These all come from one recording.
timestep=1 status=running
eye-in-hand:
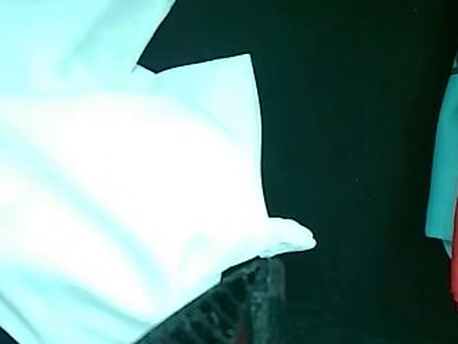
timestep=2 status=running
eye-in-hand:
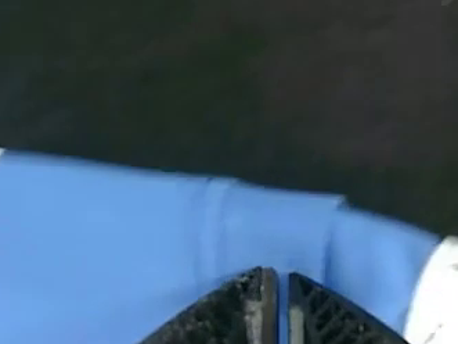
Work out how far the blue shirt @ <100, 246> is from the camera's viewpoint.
5.4 in
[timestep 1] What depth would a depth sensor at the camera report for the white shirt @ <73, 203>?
10.2 in
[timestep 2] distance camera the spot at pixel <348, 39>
5.6 in
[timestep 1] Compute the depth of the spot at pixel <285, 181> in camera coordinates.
10.9 in
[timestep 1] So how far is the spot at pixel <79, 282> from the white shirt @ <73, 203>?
1.2 in
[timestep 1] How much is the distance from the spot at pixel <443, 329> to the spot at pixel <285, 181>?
3.7 in
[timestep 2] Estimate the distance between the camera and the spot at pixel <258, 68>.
5.7 in
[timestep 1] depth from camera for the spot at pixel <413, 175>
10.7 in
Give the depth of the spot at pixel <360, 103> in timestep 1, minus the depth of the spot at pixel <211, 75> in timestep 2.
5.1 in
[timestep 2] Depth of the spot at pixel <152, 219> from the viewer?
5.3 in
